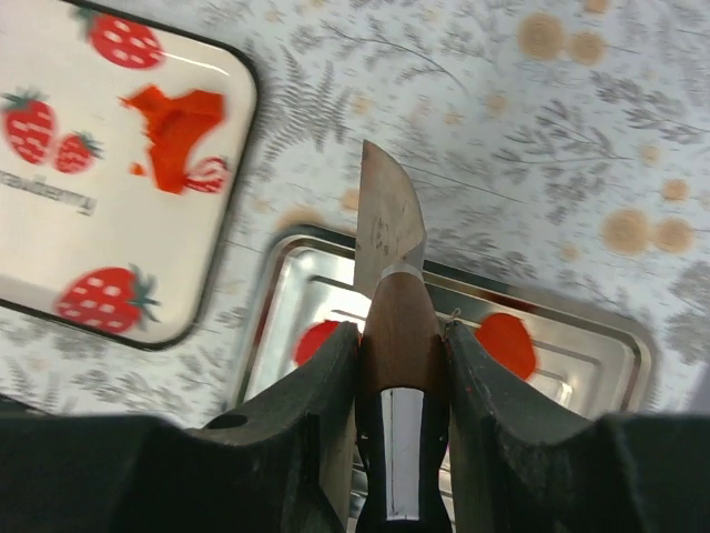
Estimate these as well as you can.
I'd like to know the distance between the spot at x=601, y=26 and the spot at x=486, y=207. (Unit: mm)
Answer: 182 millimeters.
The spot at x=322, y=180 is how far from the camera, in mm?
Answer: 419 millimeters.
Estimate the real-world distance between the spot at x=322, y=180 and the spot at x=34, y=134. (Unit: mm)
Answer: 254 millimeters.
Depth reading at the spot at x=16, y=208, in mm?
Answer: 450 millimeters.
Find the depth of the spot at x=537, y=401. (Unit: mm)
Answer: 81 millimeters.
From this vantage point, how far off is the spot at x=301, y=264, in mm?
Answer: 422 millimeters.
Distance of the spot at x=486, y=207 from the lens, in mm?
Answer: 403 millimeters.
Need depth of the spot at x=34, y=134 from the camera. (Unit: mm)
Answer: 446 millimeters.
